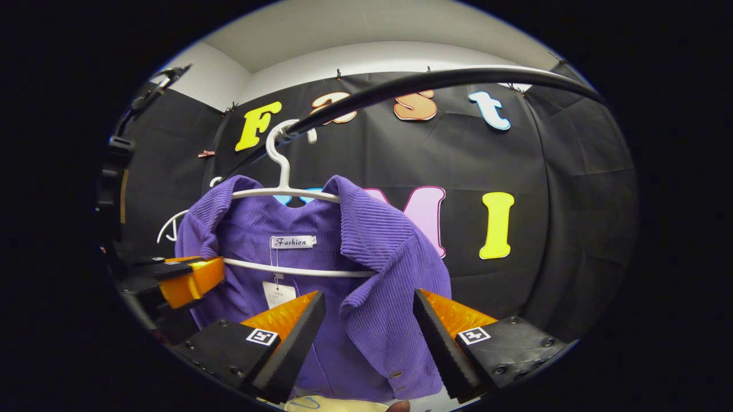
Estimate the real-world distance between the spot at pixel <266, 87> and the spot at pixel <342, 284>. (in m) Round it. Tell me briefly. The distance from the spot at pixel <266, 87> to the spot at pixel <342, 284> is 1.43 metres.
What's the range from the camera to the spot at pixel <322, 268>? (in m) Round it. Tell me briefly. Relative to the camera, the spot at pixel <322, 268> sits at a depth of 0.19 metres.
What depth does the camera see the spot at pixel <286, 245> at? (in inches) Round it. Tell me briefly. Measured from the camera, the spot at pixel <286, 245> is 7 inches away.
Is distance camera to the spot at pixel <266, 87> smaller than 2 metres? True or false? true
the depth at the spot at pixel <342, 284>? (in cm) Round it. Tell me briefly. The spot at pixel <342, 284> has a depth from the camera of 19 centimetres.
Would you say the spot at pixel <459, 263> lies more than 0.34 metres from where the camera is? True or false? true
